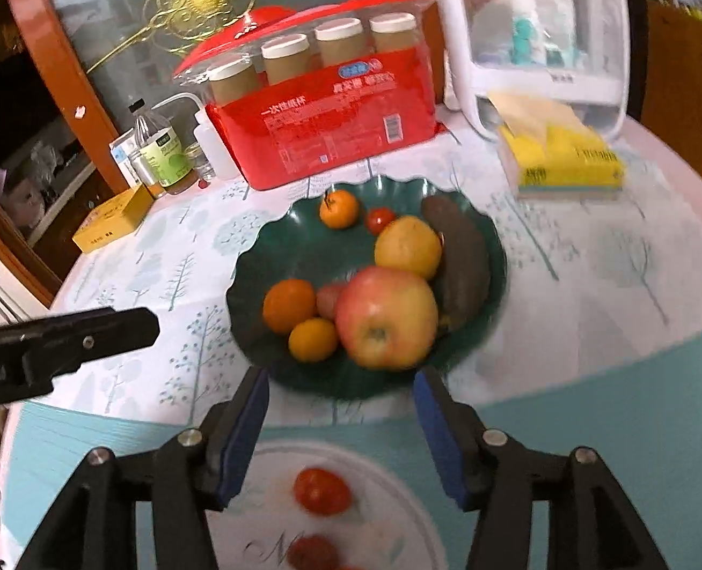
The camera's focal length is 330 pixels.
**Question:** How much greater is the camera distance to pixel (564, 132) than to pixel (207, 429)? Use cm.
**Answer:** Close to 18.4 cm.

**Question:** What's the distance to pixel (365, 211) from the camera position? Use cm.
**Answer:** Roughly 34.1 cm.

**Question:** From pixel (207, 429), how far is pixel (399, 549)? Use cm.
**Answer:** Roughly 15.5 cm in a straight line.

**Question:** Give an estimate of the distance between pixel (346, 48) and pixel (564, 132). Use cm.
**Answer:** roughly 25.8 cm

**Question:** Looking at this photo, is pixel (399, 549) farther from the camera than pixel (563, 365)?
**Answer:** Nope

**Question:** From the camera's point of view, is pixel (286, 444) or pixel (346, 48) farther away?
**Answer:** Pixel (346, 48) sits farther back.

